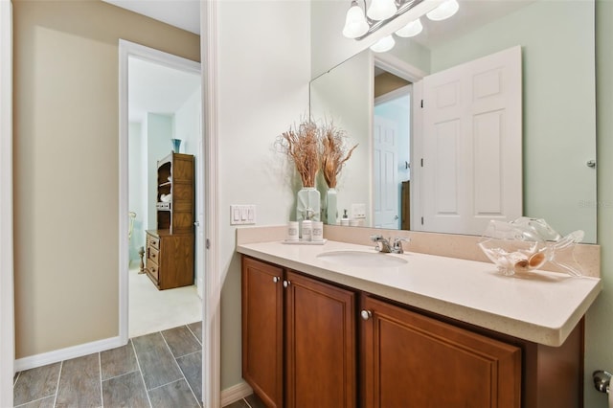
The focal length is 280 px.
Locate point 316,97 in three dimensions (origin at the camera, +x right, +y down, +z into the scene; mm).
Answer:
(69, -736, 1901)

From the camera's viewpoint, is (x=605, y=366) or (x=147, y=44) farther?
(x=147, y=44)

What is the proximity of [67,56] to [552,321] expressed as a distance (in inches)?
119

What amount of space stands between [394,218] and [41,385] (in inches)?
92.2

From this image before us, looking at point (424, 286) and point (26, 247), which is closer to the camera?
point (424, 286)

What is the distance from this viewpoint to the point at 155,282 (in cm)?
374

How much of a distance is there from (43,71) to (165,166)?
97.9 inches

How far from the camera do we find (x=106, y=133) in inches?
86.4

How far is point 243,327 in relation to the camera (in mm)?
1554

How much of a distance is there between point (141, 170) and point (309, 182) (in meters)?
4.84

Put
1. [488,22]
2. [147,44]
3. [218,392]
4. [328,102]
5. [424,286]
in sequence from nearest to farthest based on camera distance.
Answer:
[424,286] → [488,22] → [218,392] → [328,102] → [147,44]

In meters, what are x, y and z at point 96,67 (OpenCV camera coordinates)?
(-1.64, -1.07, 2.15)

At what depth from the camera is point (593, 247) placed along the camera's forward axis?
84 cm

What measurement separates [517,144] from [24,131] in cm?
287

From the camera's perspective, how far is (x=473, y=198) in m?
1.15

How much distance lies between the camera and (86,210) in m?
2.11

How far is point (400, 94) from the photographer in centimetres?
145

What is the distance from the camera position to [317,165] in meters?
1.77

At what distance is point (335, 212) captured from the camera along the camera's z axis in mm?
1809

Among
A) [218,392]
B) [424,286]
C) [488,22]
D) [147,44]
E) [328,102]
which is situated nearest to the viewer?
[424,286]

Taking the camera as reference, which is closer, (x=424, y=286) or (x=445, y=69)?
(x=424, y=286)

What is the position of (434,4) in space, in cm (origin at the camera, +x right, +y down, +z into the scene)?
(60, -93, 129)

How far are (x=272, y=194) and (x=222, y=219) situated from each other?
1.16ft
